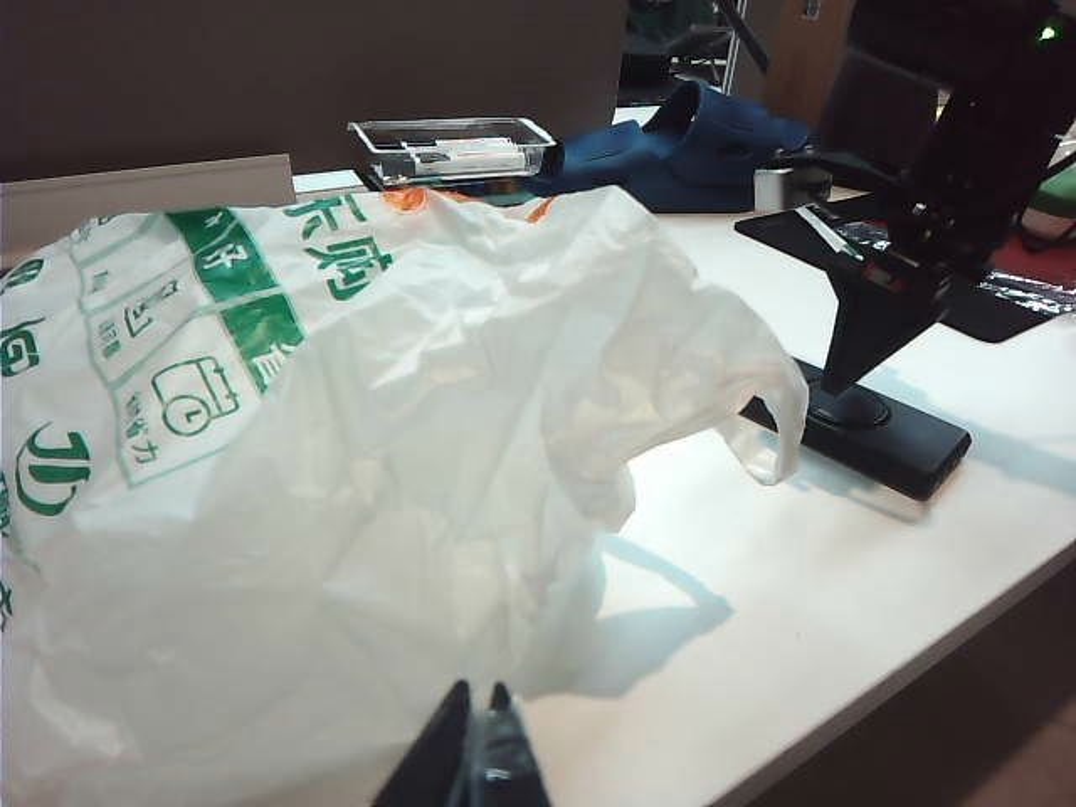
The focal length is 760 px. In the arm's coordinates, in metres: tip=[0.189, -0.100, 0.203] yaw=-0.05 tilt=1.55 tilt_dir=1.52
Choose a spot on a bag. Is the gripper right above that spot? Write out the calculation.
Bag: at (338, 506)
Going straight down, the gripper lands: below the picture
Offset right in the picture ≈ -0.053 m
Offset up in the picture ≈ 0.112 m
Picture right, in the arm's axes = (cos(yaw), sin(yaw)) = (cos(-0.05), sin(-0.05)) = (0.999, -0.050)
Picture up, in the arm's axes = (-sin(yaw), cos(yaw)) = (0.050, 0.999)
Move = offset right · picture right + offset up · picture up = -0.053 · (0.999, -0.050) + 0.112 · (0.050, 0.999) = (-0.047, 0.115) m
New position = tip + move = (0.189, -0.100) + (-0.047, 0.115) = (0.142, 0.015) m
Length of the move = √((-0.047)² + 0.115²) = 0.124 m
Lined up (within 0.02 m)? 0.124 ≥ 0.02, so no
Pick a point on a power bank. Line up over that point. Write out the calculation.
Power bank: at (875, 429)
Going straight down, the gripper lands: below the picture
Offset right in the picture ≈ 0.200 m
Offset up in the picture ≈ 0.330 m
Picture right, in the arm's axes = (cos(yaw), sin(yaw)) = (cos(-0.05), sin(-0.05)) = (0.999, -0.050)
Picture up, in the arm's axes = (-sin(yaw), cos(yaw)) = (0.050, 0.999)
Move = offset right · picture right + offset up · picture up = 0.200 · (0.999, -0.050) + 0.330 · (0.050, 0.999) = (0.216, 0.320) m
New position = tip + move = (0.189, -0.100) + (0.216, 0.320) = (0.405, 0.220) m
Length of the move = √(0.216² + 0.320²) = 0.386 m
Already lined up (within 0.02 m)? 0.386 ≥ 0.02, so no
